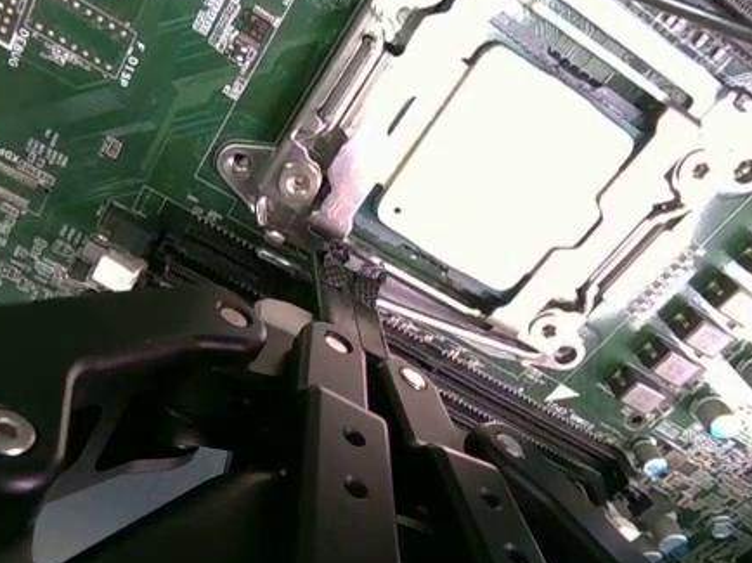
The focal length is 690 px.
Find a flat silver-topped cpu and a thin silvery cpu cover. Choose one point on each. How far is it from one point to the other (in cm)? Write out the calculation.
Flat silver-topped cpu: pixel (518, 161), depth ≈ 14.0 cm
Thin silvery cpu cover: pixel (596, 293), depth ≈ 15.9 cm
Difference across the image ≈ 3.6 cm
Depth difference = 15.9 − 14.0 = 1.9 cm
Distance = √(difference across the image² + depth difference²) = √(3.6² + 1.9²) = 4.1 cm
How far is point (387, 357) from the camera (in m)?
0.13
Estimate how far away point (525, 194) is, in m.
0.14
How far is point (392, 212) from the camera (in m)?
0.15
